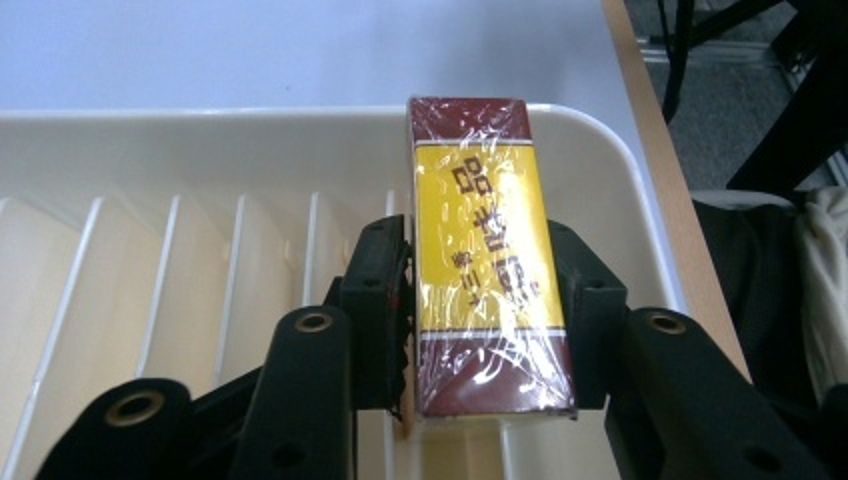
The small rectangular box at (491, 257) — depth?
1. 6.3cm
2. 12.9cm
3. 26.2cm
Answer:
1.
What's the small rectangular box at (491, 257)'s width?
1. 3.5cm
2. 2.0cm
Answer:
2.
